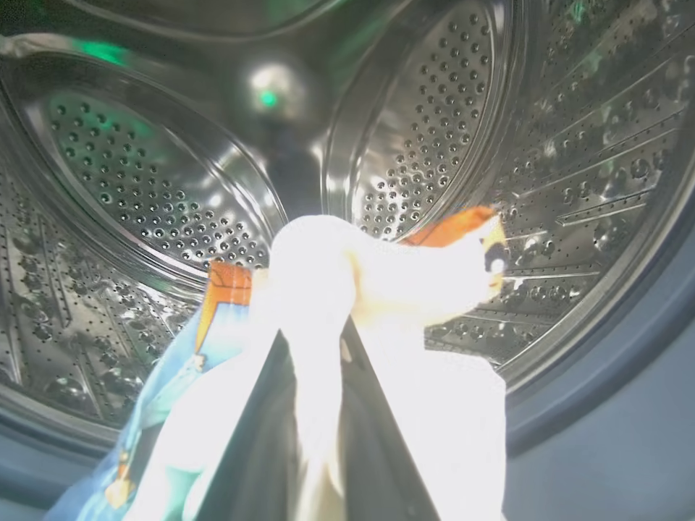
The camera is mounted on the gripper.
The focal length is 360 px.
Query: distance from camera to the spot at (640, 396)? Tell me briefly.
Result: 14.0 cm or so.
Query: distance from camera to the spot at (58, 405)? Tell me briefly.
Result: 15.8 cm or so.
Query: distance from camera to the spot at (333, 113)? Tell me briefly.
Result: 36.7 cm or so.
Query: distance from camera to the spot at (653, 365)? Tell me briefly.
Result: 13.9 cm or so.
Query: distance from camera to the spot at (233, 143)? Tell me briefly.
Result: 36.9 cm or so.
Query: distance from camera to the spot at (48, 501)? Tell me briefly.
Result: 13.2 cm or so.
Query: Is the gap between the camera and the spot at (207, 134) smaller than 22 cm? Yes or no?
Result: No.
Query: Kindly provide the distance between the spot at (640, 396) and the spot at (207, 134). Tell me briefly.
Result: Around 39.1 cm, point to point.
